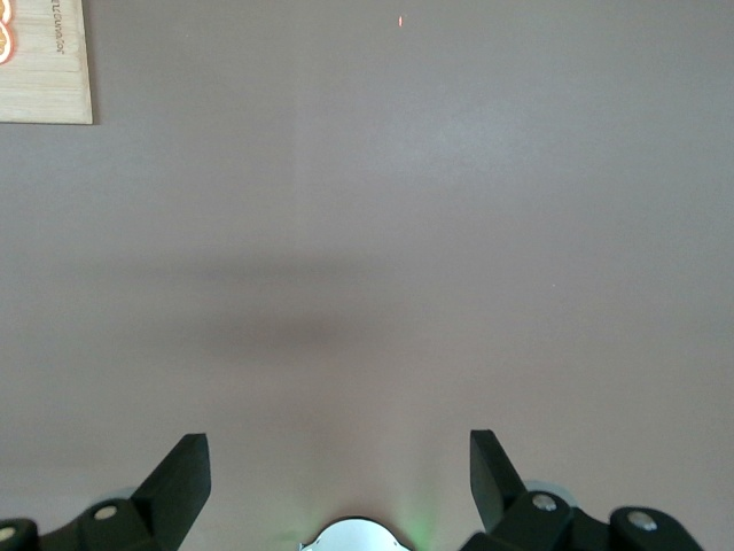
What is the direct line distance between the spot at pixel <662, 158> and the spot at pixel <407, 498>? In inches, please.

24.5

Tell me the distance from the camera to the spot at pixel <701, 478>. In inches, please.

26.9

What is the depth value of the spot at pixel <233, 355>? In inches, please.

26.2

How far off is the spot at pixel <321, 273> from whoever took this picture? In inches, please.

25.1

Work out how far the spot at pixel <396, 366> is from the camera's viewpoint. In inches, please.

26.1

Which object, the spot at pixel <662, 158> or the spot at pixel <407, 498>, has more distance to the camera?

spot at pixel <407, 498>

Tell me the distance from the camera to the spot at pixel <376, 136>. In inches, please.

23.6

